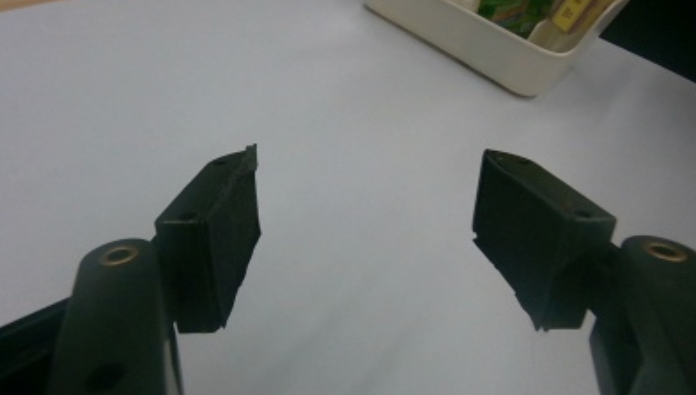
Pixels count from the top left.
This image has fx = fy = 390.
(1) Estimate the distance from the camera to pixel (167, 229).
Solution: 7.3 centimetres.
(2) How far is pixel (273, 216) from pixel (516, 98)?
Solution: 26.1 centimetres.
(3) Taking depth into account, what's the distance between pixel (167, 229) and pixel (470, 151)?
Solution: 26.0 centimetres.
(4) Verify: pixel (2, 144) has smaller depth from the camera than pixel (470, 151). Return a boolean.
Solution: True
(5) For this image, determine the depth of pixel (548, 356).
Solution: 20.1 centimetres.
